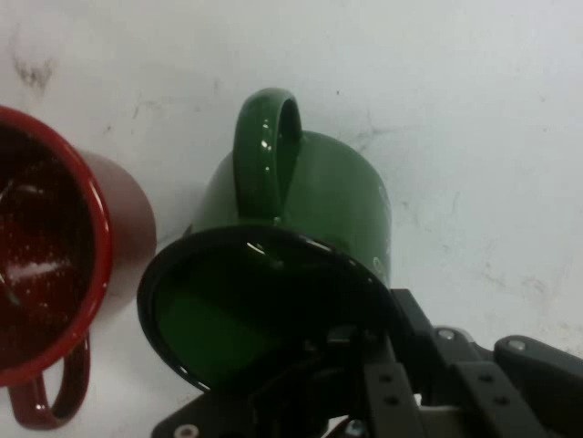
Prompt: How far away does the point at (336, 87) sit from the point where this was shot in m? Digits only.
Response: 0.29

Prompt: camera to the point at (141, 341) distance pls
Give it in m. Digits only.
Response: 0.29

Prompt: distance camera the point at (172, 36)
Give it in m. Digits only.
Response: 0.29

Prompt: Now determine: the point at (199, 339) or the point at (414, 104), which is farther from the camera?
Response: point at (414, 104)

